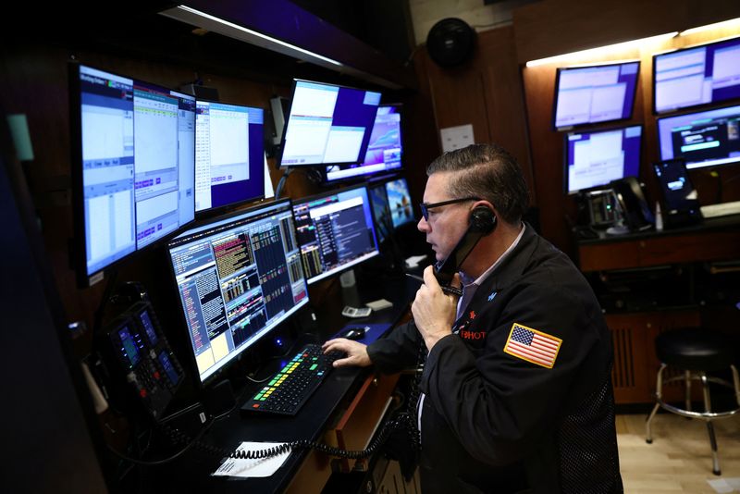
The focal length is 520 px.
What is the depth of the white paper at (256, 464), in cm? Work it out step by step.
Edges: (212, 475), (291, 450)
Actual size: about 19.1 cm
Size in the image = sqrt((291 - 212)^2 + (475 - 450)^2) = 83 px
Depth = focal length * actual size / size in the image = 520 * 19.1 / 83 = 119.7 cm
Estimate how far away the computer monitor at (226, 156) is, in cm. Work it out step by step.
Edges: (225, 103), (225, 207)
Actual size: about 35.0 cm
Size in the image = 207 - 103 = 104 px
Depth = focal length * actual size / size in the image = 520 * 35.0 / 104 = 175.0 cm
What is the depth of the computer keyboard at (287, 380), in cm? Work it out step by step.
Edges: (253, 412), (321, 346)
Actual size: about 28.5 cm
Size in the image = sqrt((321 - 253)^2 + (412 - 346)^2) = 95 px
Depth = focal length * actual size / size in the image = 520 * 28.5 / 95 = 156.0 cm
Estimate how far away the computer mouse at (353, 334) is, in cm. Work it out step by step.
Edges: (341, 333), (365, 333)
Actual size: about 9.0 cm
Size in the image = 365 - 341 = 24 px
Depth = focal length * actual size / size in the image = 520 * 9.0 / 24 = 195.0 cm
